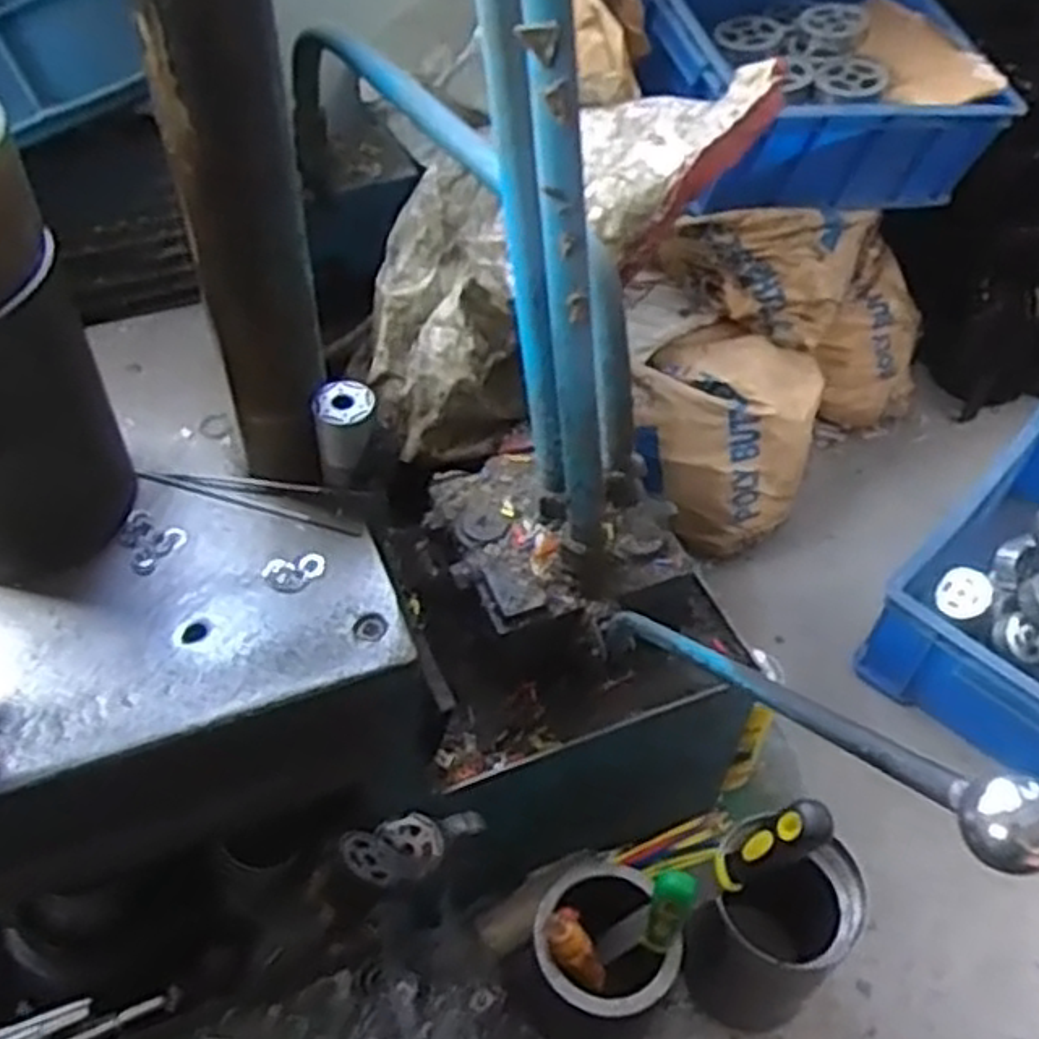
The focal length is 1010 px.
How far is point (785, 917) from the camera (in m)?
0.737
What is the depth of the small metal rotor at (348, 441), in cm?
66.1
